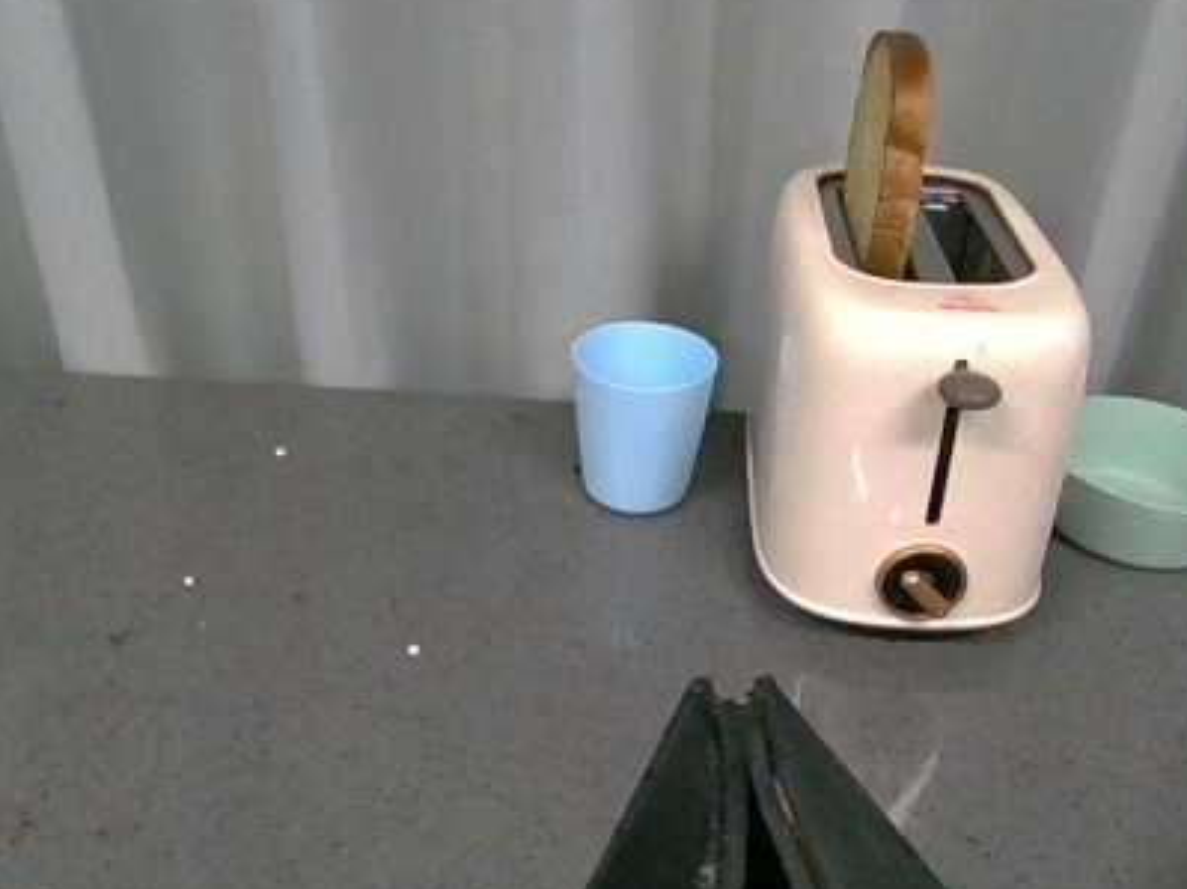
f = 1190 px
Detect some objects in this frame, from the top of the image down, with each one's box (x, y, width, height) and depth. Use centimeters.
- bread slice: [842, 30, 92, 249]; 52.4 cm
- cream toaster: [747, 167, 342, 466]; 49.6 cm
- blue cup: [571, 321, 149, 193]; 67.5 cm

